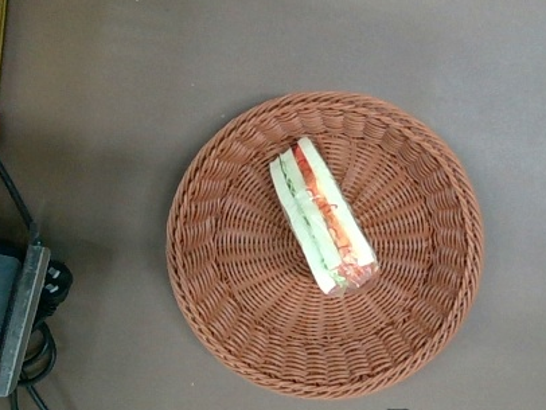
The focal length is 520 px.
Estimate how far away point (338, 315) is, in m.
0.54
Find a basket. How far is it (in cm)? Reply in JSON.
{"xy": [253, 312], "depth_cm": 53.8}
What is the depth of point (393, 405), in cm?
56.7
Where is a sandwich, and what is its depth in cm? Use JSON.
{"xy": [320, 218], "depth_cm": 43.6}
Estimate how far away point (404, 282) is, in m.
0.53
